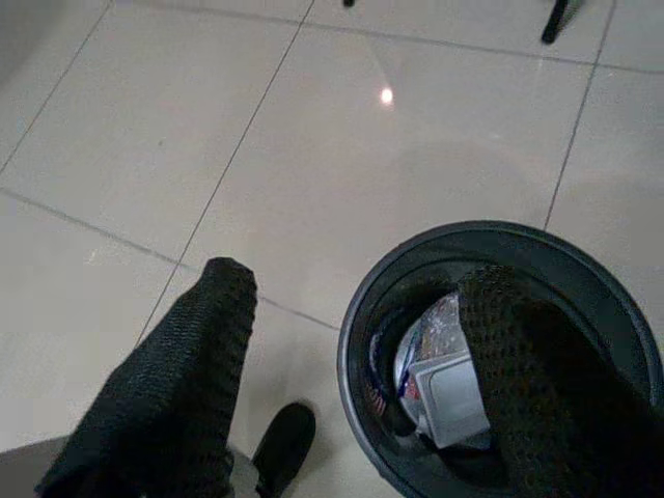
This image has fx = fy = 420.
viewer distance to the surface at (396, 167): 26.7 inches
depth excess of the surface at (148, 135) over the surface at (321, 226): 6.1 inches
depth to the surface at (372, 409): 16.4 inches
the surface at (321, 226) / the surface at (148, 135) distance: 16.7 inches
